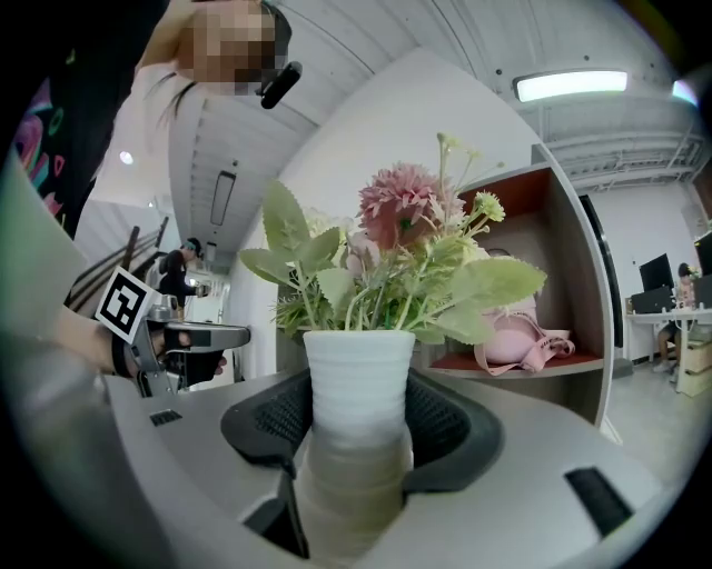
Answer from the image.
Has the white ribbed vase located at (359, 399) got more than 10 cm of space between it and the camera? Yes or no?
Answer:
No
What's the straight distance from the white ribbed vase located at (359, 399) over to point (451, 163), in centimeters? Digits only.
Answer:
66.9
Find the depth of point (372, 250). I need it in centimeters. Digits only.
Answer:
10.4
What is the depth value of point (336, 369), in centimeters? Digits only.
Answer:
8.0
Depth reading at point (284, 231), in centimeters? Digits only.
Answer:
10.2
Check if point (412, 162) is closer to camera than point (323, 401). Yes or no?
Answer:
No
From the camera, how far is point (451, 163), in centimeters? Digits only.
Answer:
44.6
